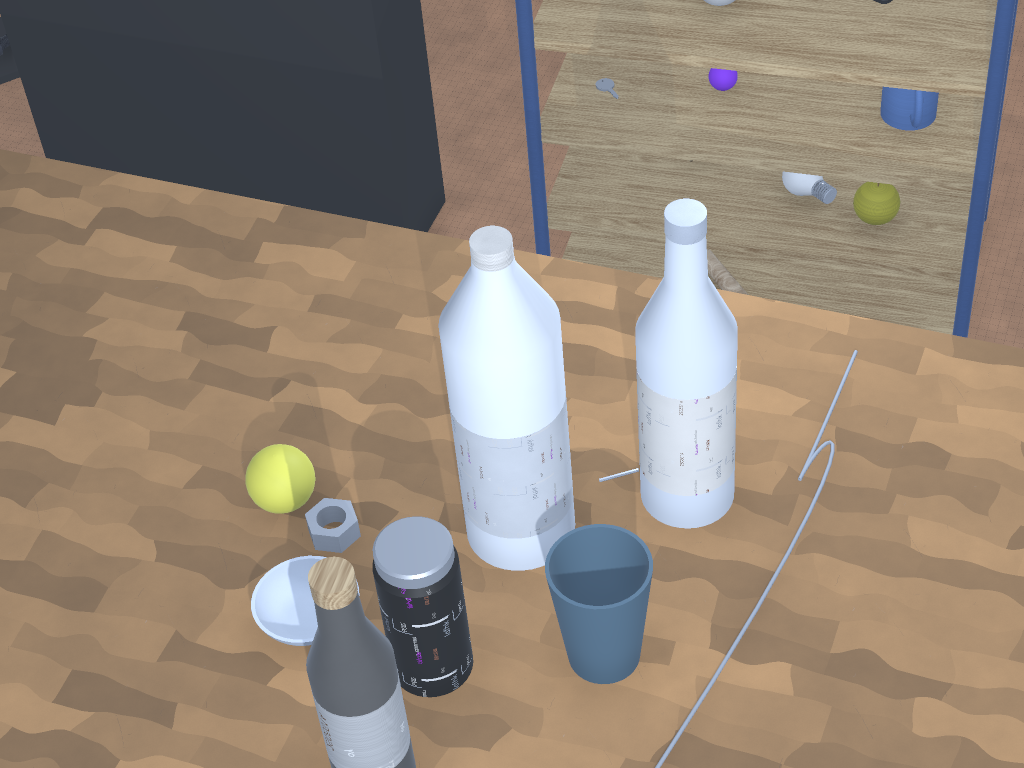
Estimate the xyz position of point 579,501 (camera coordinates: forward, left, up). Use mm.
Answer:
(1548, -55, -96)

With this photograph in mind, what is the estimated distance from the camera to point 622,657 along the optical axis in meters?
1.397

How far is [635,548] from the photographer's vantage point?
1384mm

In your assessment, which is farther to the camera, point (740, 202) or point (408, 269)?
point (740, 202)

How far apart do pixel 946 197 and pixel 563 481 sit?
1.375 metres

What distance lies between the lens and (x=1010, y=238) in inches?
112.15

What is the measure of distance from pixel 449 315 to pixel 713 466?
0.857 ft

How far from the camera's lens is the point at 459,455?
1.441 m

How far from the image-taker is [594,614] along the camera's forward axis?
134.3cm

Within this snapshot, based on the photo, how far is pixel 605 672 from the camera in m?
1.408

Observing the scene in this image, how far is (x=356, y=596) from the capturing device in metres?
1.229

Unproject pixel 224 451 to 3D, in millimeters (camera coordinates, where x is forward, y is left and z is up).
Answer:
(1615, 245, -57)

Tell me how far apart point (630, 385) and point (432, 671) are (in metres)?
0.357

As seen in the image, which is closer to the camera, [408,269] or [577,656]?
[577,656]

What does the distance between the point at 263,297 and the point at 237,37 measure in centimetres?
104.6

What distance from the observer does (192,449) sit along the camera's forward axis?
1.619 meters

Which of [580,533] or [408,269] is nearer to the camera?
[580,533]

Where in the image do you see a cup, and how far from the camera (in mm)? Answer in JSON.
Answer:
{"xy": [600, 580], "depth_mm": 1424}
